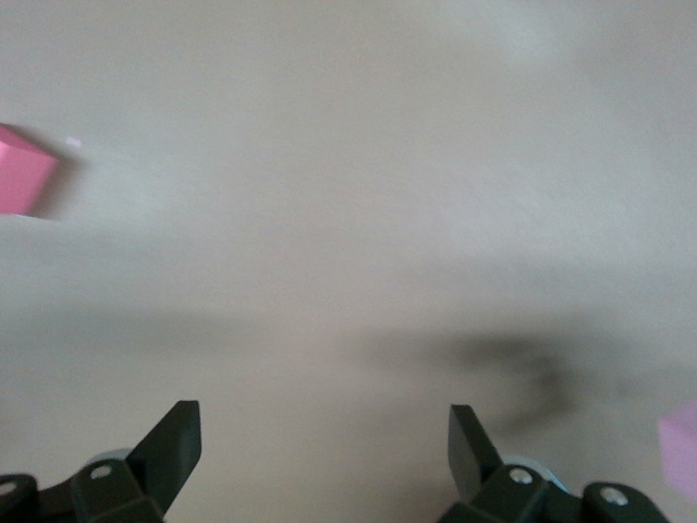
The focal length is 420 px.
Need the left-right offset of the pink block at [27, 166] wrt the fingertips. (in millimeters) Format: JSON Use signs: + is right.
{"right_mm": -258}
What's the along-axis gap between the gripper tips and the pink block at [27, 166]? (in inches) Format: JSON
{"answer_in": 7.6}
